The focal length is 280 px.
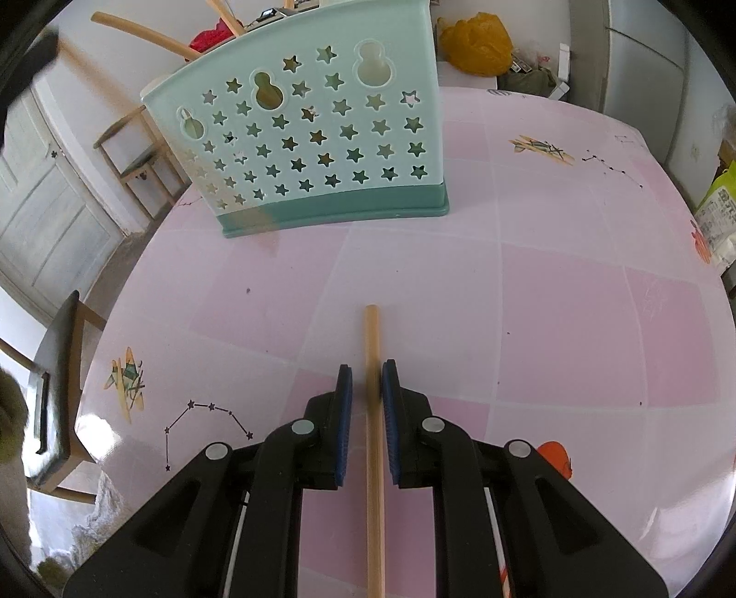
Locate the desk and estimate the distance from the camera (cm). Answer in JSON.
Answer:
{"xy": [552, 299], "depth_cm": 13.2}

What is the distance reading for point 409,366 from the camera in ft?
0.43

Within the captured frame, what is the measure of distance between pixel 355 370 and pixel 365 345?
14mm

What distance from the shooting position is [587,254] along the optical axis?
0.465 feet

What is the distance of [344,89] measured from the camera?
115mm

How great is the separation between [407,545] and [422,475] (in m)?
0.06

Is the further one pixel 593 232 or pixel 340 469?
pixel 593 232

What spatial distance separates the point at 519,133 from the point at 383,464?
0.33 metres

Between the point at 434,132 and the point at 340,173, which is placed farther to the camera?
the point at 340,173

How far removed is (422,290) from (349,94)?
0.11 m

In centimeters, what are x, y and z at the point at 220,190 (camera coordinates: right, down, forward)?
(-10.8, -8.6, 18.0)

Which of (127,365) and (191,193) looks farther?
(191,193)

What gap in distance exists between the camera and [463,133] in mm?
244

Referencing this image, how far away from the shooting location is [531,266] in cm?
14.6

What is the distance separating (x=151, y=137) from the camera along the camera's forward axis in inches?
45.21

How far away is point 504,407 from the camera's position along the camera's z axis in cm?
11.0

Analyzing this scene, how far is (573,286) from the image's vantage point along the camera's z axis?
0.13 meters

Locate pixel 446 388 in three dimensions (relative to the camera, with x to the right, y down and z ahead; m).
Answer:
(0.037, 0.038, 0.121)
